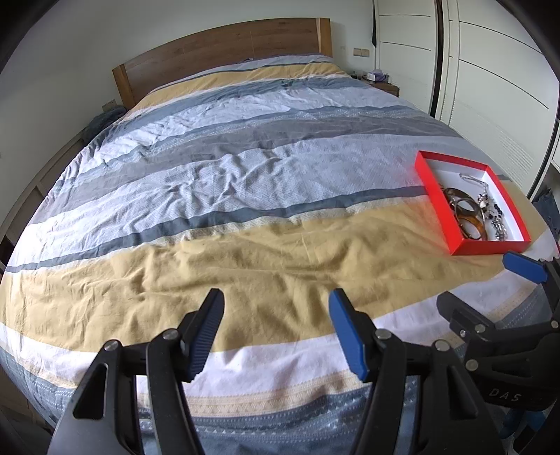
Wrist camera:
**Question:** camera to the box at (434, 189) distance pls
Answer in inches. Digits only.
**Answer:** 10.5

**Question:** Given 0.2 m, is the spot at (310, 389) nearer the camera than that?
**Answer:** Yep

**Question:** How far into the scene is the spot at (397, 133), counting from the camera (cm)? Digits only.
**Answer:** 42.5

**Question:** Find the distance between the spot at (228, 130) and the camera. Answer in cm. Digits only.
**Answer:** 52.6

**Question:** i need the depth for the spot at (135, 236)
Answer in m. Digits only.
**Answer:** 0.294

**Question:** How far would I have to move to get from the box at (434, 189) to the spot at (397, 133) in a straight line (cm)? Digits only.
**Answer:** 24.2

